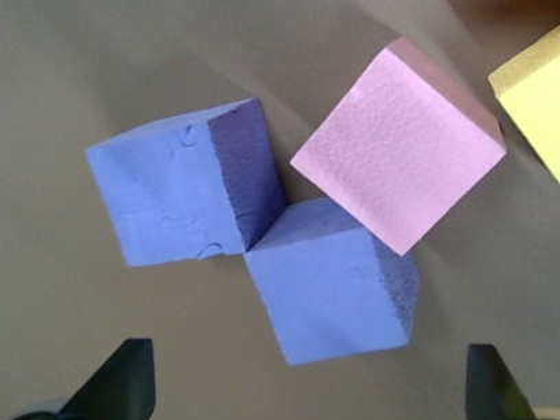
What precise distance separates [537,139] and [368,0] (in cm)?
10.5

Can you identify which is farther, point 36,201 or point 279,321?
point 36,201

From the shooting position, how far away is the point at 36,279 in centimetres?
36.6

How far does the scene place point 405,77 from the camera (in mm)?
187

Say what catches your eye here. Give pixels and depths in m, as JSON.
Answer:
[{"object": "pink block", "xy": [400, 144], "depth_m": 0.196}]

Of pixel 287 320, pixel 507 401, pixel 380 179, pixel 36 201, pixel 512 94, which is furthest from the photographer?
pixel 36 201

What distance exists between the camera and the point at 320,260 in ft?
0.756

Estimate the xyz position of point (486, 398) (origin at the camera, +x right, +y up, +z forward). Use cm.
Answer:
(5.0, -4.6, 12.7)

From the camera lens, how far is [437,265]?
0.910 feet

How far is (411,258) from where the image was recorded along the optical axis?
0.899 feet

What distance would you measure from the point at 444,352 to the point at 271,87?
0.173 metres

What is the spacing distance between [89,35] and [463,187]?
213 mm

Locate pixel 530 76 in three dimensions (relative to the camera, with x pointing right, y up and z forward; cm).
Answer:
(9.0, 4.8, 17.9)

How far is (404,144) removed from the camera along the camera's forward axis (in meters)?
0.196

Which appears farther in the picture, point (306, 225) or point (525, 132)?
point (306, 225)

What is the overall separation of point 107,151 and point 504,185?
186 millimetres

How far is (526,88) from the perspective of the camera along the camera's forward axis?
0.591 feet

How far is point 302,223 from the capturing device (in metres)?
0.254
